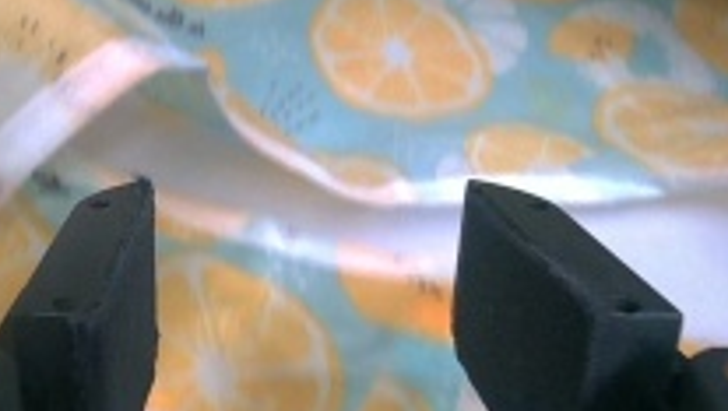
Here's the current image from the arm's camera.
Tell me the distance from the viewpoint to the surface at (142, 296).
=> The camera's distance to the surface at (142, 296) comes out to 92 mm.
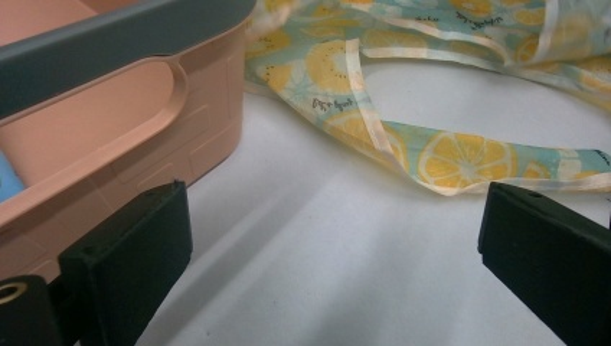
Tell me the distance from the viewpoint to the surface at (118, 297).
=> The camera's distance to the surface at (118, 297) comes out to 62 mm.
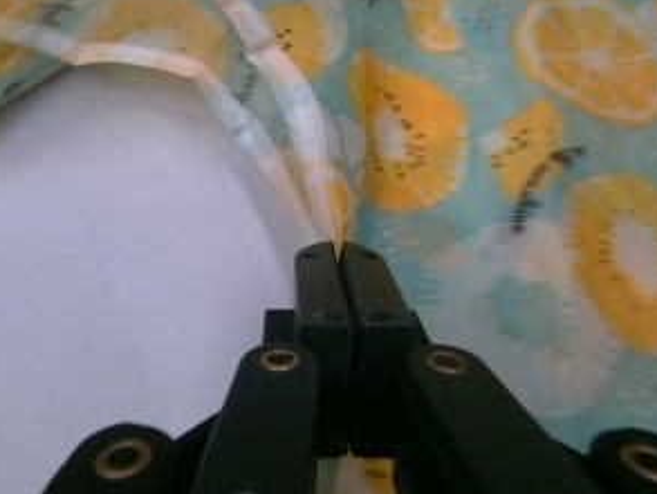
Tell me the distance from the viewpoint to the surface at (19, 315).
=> The camera's distance to the surface at (19, 315) comes out to 115 mm.
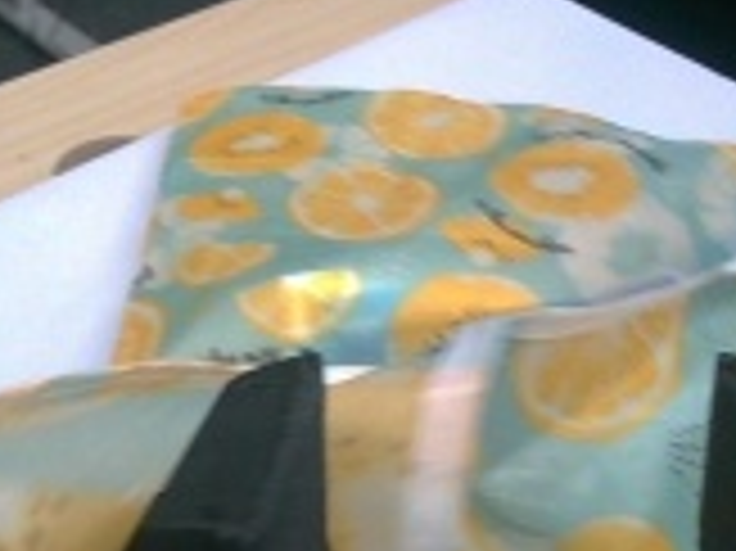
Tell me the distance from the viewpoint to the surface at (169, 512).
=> The camera's distance to the surface at (169, 512) comes out to 74 mm.
